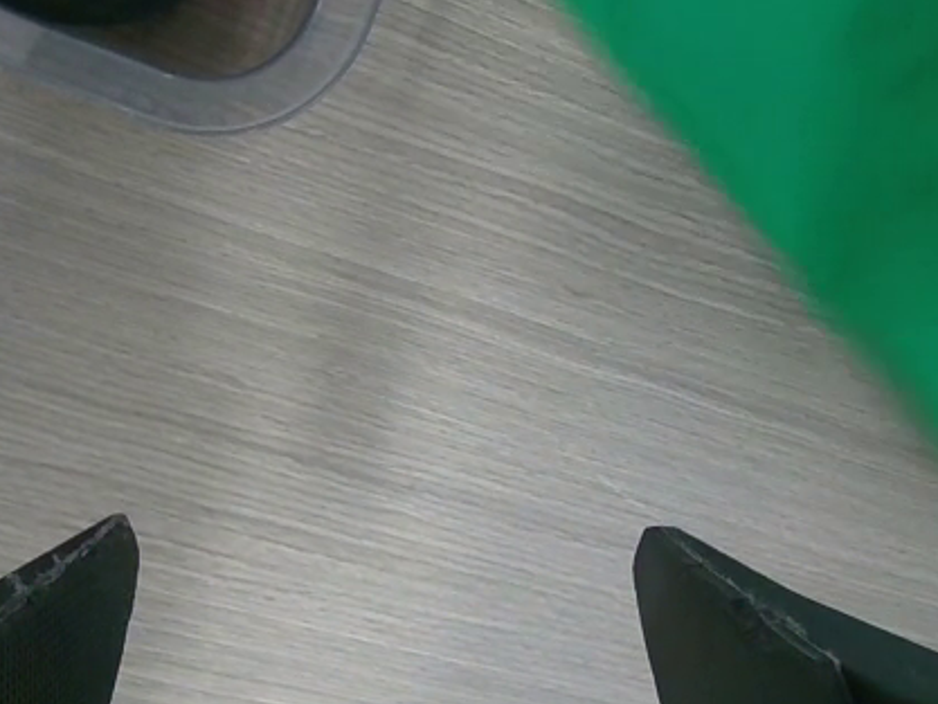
how far forward along the gripper's pointing direction is the green cloth at pixel (894,66) relative to the finger tips
(Unit: centimeters) Return JSON.
=> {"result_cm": 20.5}
side-to-side offset of the green cloth at pixel (894,66) from fingertips
(Unit: centimeters) Return JSON. Positive means left.
=> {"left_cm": -17.0}
